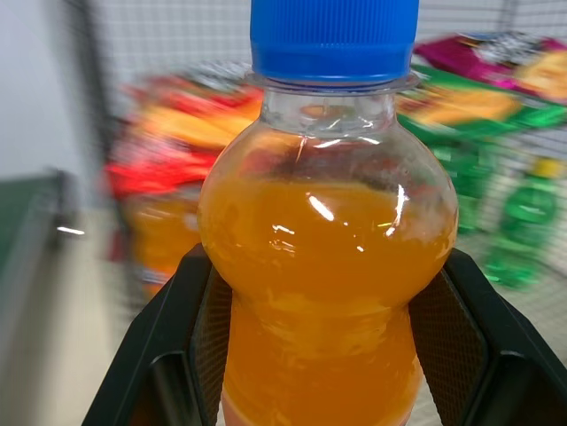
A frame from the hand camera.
Roughly how far is point (472, 380) from the blue cap near (334, 36) in the actual scene? Tell me briefly. Not visible? Then just say "n/a".

Approximately 6.5 centimeters.

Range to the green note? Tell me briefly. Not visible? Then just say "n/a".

n/a

How far does point (326, 150) sit from point (223, 114)? Tell me briefly.

Just about 17.3 centimeters.

